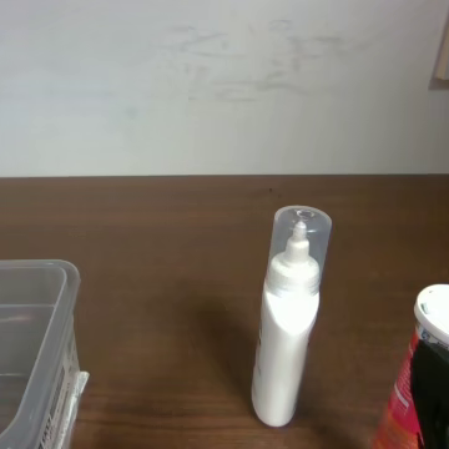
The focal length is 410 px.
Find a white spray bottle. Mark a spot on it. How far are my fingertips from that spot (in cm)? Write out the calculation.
Where the fingertips would meet: pixel (183, 371), depth ≈ 9.5 cm
White spray bottle: pixel (278, 362), depth ≈ 22.9 cm
Ahead = object depth - fingertip depth = 22.9 - 9.5 = 13.4 cm
Right of the fingertips ≈ 5.4 cm
Down from the fingertips ≈ 4.4 cm
Distance = sqrt(ahead^2 + right^2 + down^2) = sqrt(13.4^2 + 5.4^2 + 4.4^2) = 15.1 cm
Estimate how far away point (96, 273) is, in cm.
41.1
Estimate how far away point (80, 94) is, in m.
0.565
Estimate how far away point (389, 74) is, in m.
0.540
